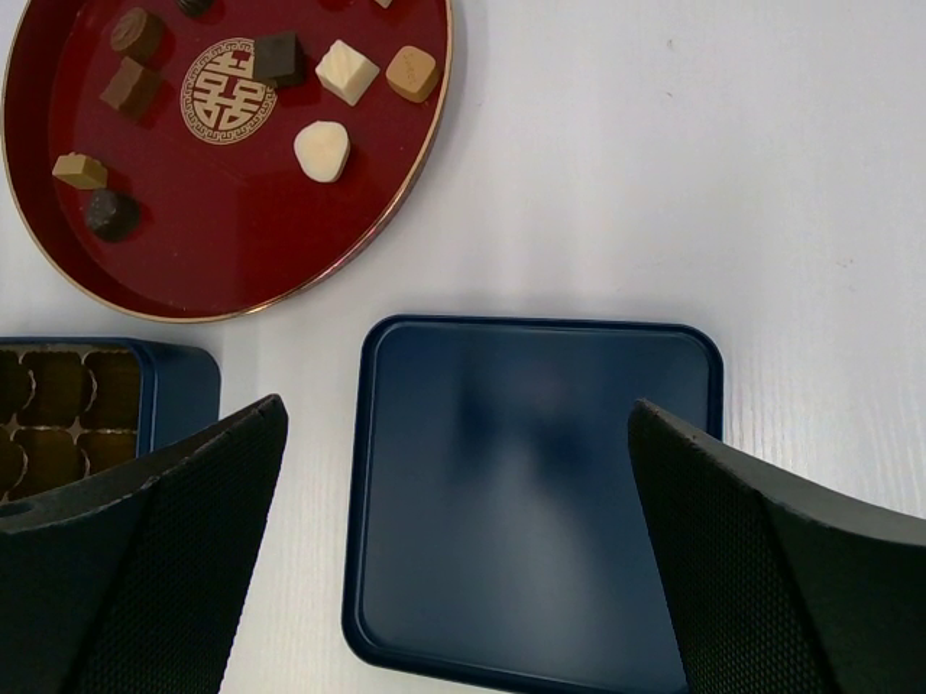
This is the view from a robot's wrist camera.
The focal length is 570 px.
Q: Does the claw lie to the right of the plate near (236, 232) here? True or false?
A: true
Q: Is the blue lid sitting left or right of the white cube near (345, 71) in the photo?
A: right
Q: To line up with the dark cube near (278, 54), does the gripper go right or left?
A: left
Q: Should the gripper move to the right or to the left in order to line up with the gold emblem?
A: left
Q: Vertically in the image, from the white cube near (345, 71) to the blue lid: up or down?
A: down
